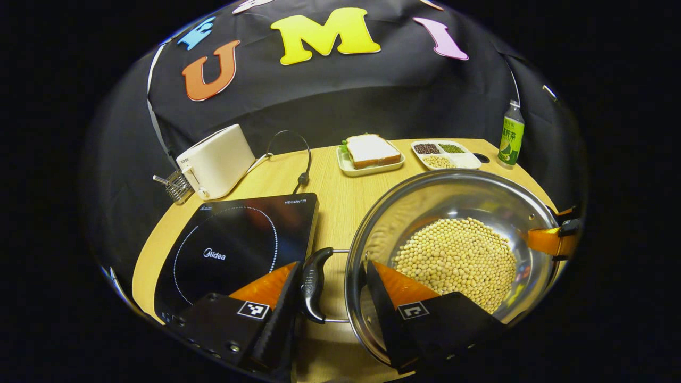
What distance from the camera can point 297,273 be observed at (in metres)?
0.121

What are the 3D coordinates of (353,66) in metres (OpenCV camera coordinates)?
(0.045, -0.455, 0.388)

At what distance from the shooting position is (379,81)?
417 mm

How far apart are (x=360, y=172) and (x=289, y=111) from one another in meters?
0.366

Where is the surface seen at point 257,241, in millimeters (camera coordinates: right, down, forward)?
(-99, 66, 183)

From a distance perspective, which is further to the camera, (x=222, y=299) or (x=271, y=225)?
(x=271, y=225)

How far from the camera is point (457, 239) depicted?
0.562ft

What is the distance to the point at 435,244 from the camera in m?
0.174

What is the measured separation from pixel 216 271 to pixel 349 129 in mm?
552

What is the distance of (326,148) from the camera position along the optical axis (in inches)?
19.03

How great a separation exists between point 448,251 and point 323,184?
0.259 metres

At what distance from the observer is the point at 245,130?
51.0 centimetres

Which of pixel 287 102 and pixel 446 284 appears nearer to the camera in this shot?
pixel 446 284

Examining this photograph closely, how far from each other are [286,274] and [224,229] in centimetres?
15.4

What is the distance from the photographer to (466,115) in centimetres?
43.2

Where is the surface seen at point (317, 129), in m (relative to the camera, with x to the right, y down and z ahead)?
(-0.072, -0.247, 0.529)

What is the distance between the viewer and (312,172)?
386 mm

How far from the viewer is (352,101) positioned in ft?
1.533

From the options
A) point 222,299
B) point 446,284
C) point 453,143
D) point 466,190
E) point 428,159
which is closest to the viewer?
point 222,299

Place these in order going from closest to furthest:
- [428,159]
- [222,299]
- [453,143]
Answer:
[222,299]
[428,159]
[453,143]

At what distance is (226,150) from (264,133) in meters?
0.211

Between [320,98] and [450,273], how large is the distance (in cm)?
58.1
